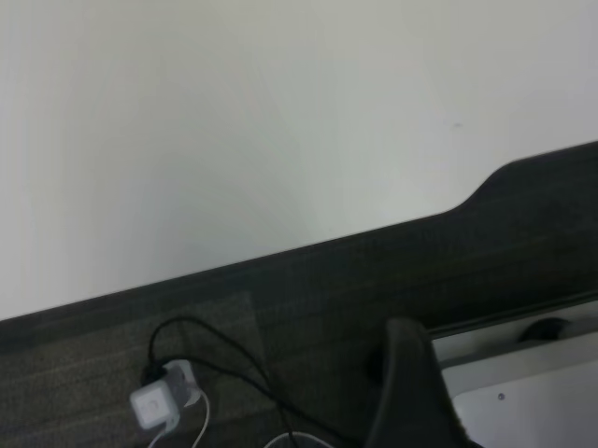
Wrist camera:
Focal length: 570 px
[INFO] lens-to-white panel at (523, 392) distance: 812 mm
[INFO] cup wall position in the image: not found
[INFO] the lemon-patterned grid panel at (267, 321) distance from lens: lemon-patterned grid panel not found
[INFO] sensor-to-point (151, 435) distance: 1255 mm
